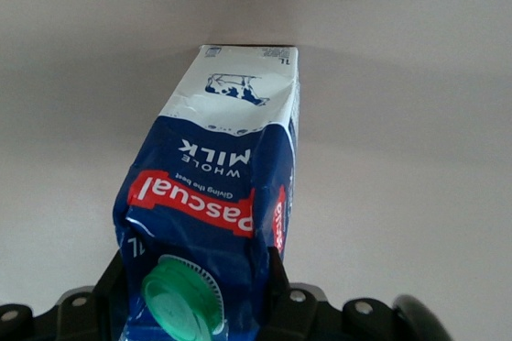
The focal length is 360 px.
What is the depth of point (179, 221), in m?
0.13
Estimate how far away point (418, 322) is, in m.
0.09
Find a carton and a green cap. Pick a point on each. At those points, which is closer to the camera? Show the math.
Carton: at (219, 159), depth: about 15.6 cm
Green cap: at (182, 302), depth: about 12.2 cm
Compare the depths: 12.2 < 15.6
Closer: green cap
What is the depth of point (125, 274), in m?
0.14
